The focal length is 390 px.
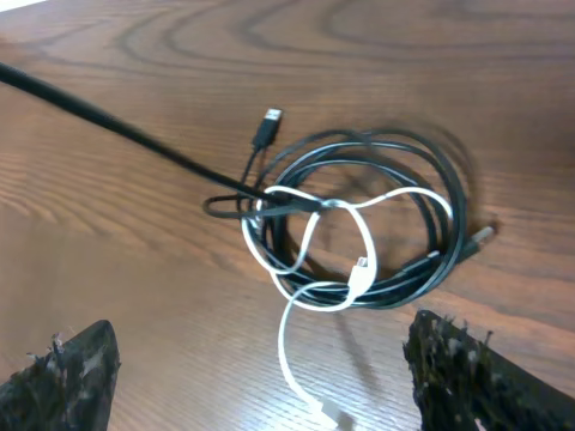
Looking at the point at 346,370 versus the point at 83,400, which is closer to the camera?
the point at 83,400

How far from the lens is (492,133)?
0.930 ft

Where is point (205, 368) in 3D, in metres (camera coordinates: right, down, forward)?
(-0.071, 0.132, 0.330)

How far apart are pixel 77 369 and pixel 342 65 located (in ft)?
1.086

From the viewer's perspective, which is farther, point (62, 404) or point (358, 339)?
point (358, 339)

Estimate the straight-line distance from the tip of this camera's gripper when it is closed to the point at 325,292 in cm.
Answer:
20.7

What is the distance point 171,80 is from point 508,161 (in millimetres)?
343

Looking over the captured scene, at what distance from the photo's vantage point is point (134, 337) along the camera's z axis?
368 mm

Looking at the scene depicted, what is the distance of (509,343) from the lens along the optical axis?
0.250 m

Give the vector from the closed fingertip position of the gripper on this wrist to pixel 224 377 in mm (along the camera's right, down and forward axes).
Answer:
(-44, 101, 226)

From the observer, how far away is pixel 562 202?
25.7 centimetres

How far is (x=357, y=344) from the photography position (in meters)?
0.285

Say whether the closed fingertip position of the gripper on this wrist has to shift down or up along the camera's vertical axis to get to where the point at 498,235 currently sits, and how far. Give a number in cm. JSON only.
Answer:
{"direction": "up", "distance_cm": 2.1}

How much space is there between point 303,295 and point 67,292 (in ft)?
0.947

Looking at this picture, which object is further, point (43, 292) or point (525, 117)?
point (43, 292)

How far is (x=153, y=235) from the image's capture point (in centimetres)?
38.9

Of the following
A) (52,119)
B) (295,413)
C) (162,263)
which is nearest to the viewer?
(295,413)

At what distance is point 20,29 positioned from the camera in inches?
24.64

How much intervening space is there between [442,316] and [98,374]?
0.777 feet

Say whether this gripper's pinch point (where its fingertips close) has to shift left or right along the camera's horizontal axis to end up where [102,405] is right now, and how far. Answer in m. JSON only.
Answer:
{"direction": "left", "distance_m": 0.033}

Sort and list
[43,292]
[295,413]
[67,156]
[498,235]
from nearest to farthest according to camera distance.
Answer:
[498,235] < [295,413] < [43,292] < [67,156]

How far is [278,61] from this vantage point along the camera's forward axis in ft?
1.236

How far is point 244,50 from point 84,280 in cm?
30.5

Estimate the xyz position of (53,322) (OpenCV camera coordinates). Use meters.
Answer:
(-0.268, 0.123, 0.421)

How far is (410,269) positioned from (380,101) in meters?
0.139

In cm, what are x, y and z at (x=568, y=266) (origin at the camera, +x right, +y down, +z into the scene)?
(16.8, 3.1, 24.8)

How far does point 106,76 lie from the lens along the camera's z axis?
48.8 cm
